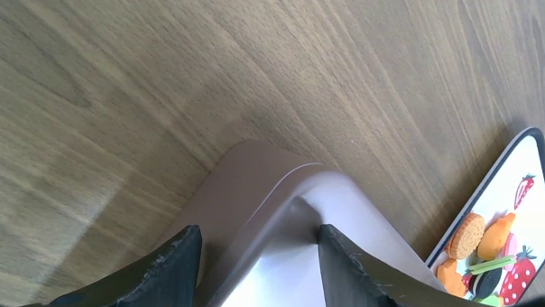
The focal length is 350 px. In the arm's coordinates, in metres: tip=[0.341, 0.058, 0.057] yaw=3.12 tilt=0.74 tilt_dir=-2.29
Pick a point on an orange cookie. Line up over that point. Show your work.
Orange cookie: pixel (468, 235)
Spot straight below the gripper: (257, 234)
Error right in the picture ~ 0.256 m
Error up in the picture ~ -0.085 m
Picture right, in the arm's axes = (cos(yaw), sin(yaw)) = (cos(3.12), sin(3.12)) = (-1.000, 0.022)
Picture up, in the arm's axes = (-sin(yaw), cos(yaw)) = (-0.022, -1.000)
Move = error right * picture right + error up * picture up = 0.256 * (-1.000, 0.022) + (-0.085) * (-0.022, -1.000) = (-0.254, 0.091) m
New position = tip + move = (0.341, 0.058) + (-0.254, 0.091) = (0.087, 0.149) m
Distance to move = sqrt((-0.254)**2 + 0.091**2) = 0.270 m
Lined up to begin with (within 0.02 m)? 0.270 >= 0.02, so no
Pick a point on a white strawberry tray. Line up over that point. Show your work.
White strawberry tray: pixel (514, 185)
Spot straight below the gripper: (257, 234)
Error right in the picture ~ 0.351 m
Error up in the picture ~ -0.054 m (as if seen from straight overhead; perspective puts the point's pixel above the landing spot)
Picture right, in the arm's axes = (cos(yaw), sin(yaw)) = (cos(3.12), sin(3.12)) = (-1.000, 0.022)
Picture up, in the arm's axes = (-sin(yaw), cos(yaw)) = (-0.022, -1.000)
Move = error right * picture right + error up * picture up = 0.351 * (-1.000, 0.022) + (-0.054) * (-0.022, -1.000) = (-0.350, 0.062) m
New position = tip + move = (0.341, 0.058) + (-0.350, 0.062) = (-0.009, 0.120) m
Distance to move = sqrt((-0.350)**2 + 0.062**2) = 0.355 m
Lined up to begin with (within 0.02 m)? 0.355 >= 0.02, so no
